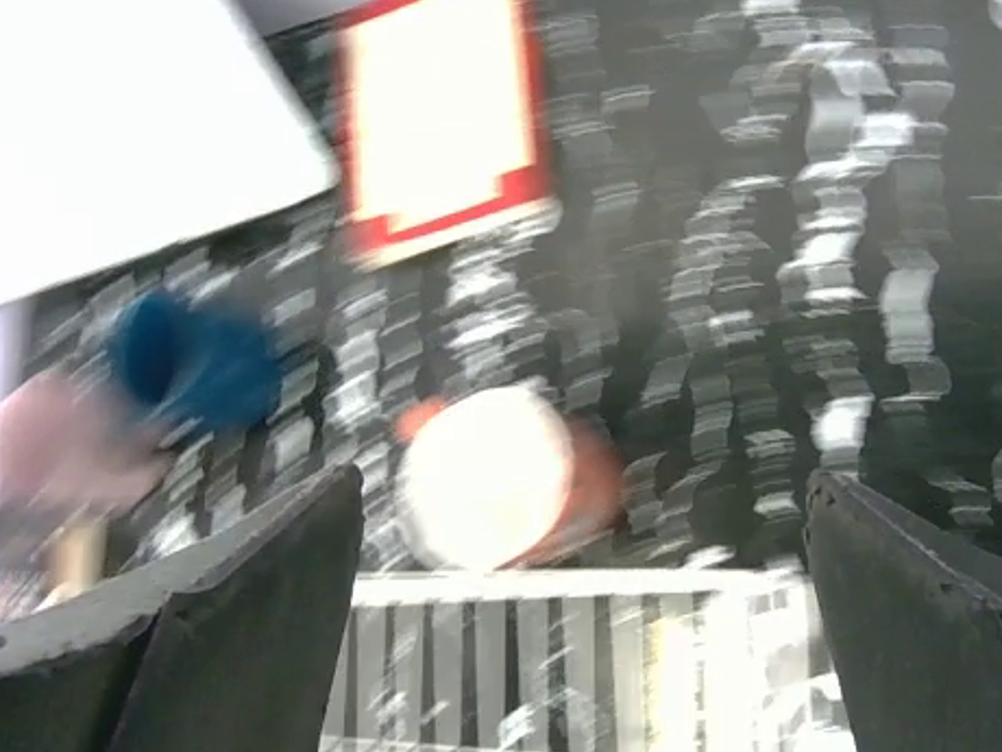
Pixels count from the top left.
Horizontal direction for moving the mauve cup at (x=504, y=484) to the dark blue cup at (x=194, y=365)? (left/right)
left

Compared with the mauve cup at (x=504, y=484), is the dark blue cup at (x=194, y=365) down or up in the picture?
up

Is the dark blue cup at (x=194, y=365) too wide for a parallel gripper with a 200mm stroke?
no

